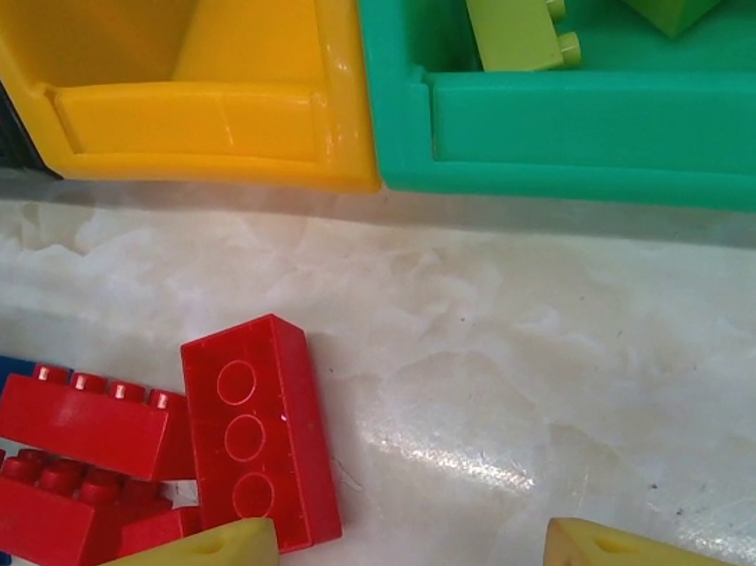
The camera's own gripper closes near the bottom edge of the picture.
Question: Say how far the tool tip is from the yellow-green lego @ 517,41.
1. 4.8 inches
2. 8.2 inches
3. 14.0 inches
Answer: 1. 4.8 inches

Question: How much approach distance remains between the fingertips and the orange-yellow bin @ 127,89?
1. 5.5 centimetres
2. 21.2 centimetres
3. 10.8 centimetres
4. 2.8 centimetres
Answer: 3. 10.8 centimetres

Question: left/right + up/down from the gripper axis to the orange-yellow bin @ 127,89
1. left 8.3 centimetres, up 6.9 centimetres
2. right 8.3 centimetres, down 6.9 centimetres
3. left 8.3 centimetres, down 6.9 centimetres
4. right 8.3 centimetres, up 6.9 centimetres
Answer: 1. left 8.3 centimetres, up 6.9 centimetres

